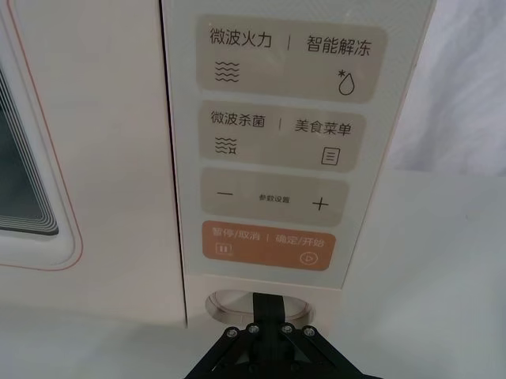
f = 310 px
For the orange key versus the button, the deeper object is the button.
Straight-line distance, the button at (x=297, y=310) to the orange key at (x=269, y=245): 0.055m.
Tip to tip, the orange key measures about 0.058m.
